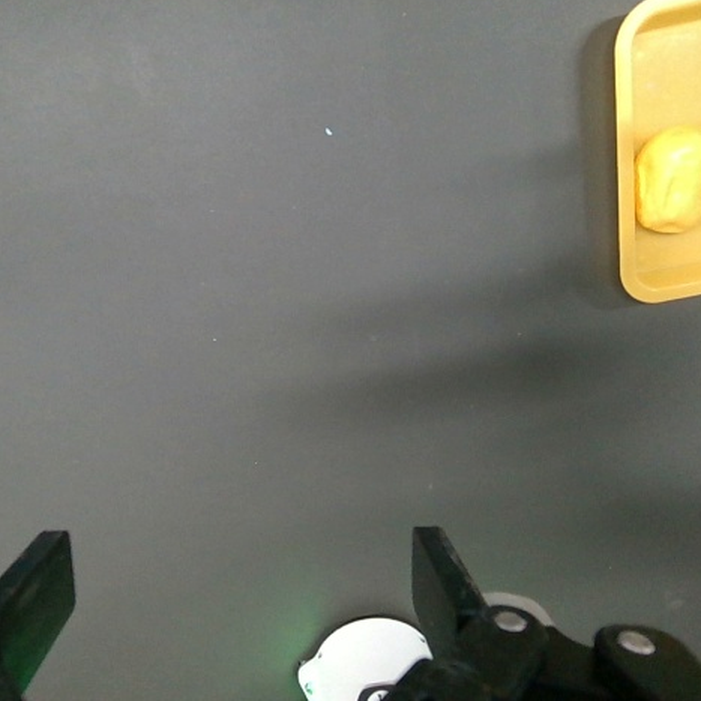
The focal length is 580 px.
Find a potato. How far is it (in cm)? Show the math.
Pixel: (674, 176)
Endpoints: (675, 128), (675, 233)
Size in the image = 233 − 128 = 105 px
Real size ≈ 9.1 cm
Depth = focal length × real size ÷ size in the image = 580 × 9.1 ÷ 105 = 50.3 cm
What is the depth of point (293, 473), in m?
0.63
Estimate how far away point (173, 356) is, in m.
0.59
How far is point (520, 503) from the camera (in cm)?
63.8
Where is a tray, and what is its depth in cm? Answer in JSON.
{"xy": [697, 273], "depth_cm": 55.9}
